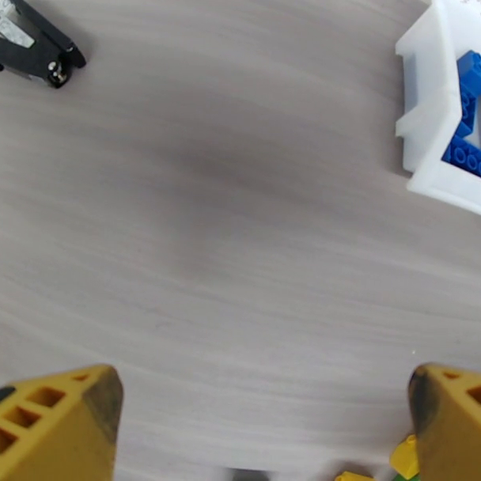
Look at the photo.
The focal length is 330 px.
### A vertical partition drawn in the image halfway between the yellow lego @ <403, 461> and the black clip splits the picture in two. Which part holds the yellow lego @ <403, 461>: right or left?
right

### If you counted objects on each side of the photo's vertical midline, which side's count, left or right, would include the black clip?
left

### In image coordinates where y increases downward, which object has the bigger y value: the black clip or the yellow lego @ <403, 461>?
the yellow lego

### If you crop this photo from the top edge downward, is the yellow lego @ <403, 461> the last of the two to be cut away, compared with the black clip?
yes

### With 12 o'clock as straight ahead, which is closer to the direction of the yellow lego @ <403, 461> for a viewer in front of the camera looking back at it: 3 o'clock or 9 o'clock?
9 o'clock

